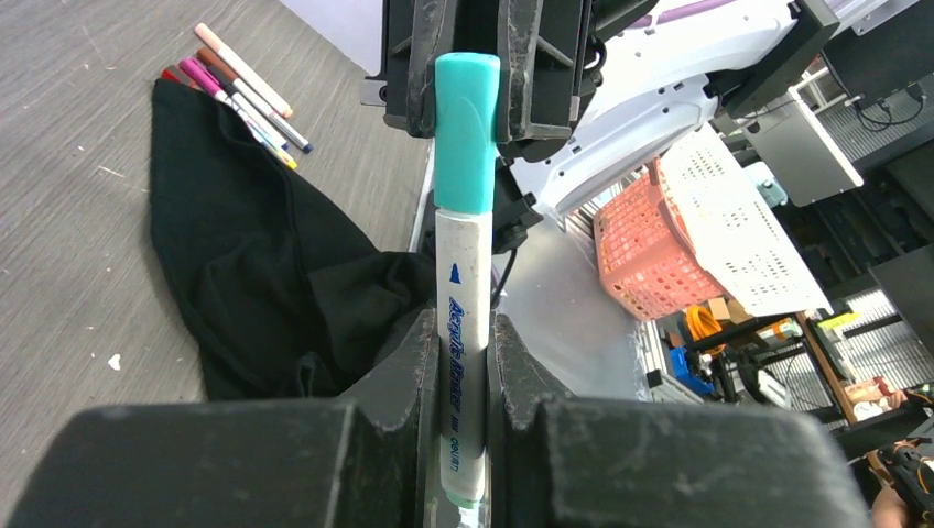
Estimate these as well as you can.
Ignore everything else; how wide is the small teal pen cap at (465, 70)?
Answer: 11 mm
